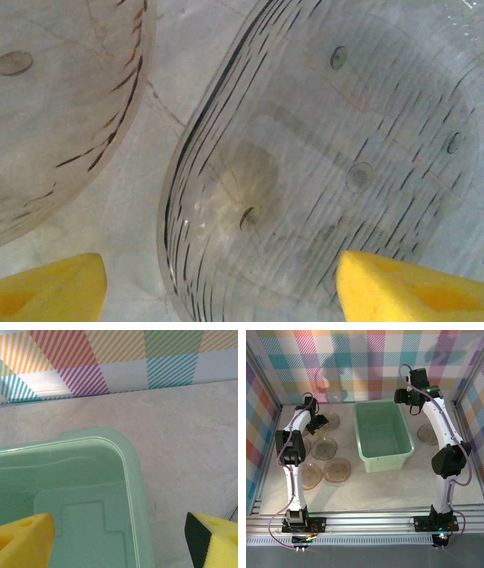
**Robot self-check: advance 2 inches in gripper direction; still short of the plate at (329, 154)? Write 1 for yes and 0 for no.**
0

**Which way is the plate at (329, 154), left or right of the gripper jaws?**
Right, judging by the image.

